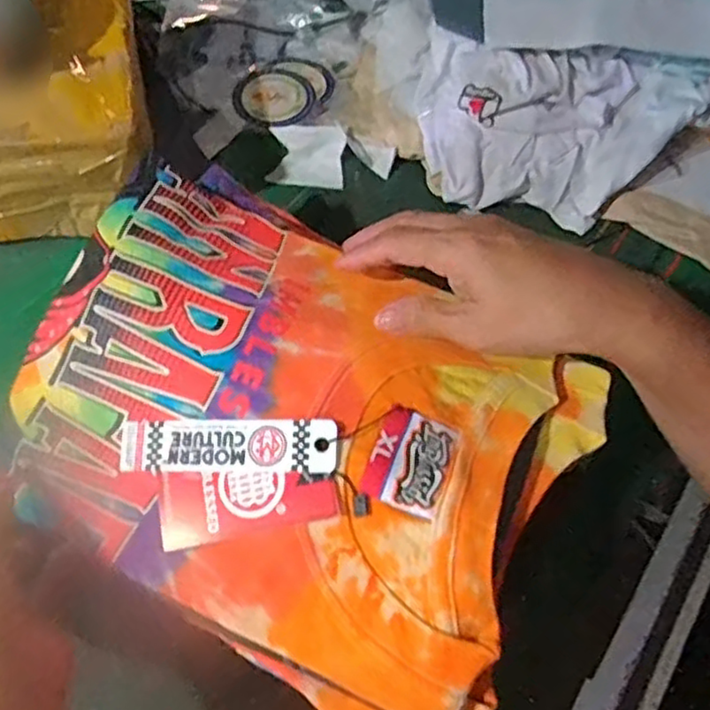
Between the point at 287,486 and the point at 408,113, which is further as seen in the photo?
the point at 408,113

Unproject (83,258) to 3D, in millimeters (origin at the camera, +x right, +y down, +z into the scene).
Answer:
(-155, -55, 387)

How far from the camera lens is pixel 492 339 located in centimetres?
33.9

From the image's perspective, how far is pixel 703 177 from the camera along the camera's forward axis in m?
0.59

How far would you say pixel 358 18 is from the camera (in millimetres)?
654

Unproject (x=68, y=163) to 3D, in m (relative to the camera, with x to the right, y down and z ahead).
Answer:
(-0.187, -0.125, 0.442)

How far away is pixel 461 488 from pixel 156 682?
0.20 metres

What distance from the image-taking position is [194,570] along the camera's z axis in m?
0.33

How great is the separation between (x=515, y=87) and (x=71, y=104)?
33.3cm

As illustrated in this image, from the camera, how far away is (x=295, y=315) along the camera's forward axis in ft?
1.22

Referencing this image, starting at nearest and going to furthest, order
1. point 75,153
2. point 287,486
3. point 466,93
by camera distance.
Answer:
1. point 287,486
2. point 75,153
3. point 466,93

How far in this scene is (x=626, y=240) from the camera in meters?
0.58

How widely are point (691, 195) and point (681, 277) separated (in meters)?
0.07

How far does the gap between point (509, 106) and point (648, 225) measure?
154mm

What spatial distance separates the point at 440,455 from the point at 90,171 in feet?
0.99

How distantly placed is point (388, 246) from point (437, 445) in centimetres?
10.5

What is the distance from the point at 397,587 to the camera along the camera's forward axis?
32.0cm

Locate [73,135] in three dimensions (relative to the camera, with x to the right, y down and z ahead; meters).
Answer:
(-0.178, -0.139, 0.430)

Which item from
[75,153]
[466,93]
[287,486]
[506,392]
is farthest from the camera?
[466,93]

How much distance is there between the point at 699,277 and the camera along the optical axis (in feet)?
1.91

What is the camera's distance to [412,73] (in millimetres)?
600

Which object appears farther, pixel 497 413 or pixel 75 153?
pixel 75 153

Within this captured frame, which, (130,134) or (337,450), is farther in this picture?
(130,134)
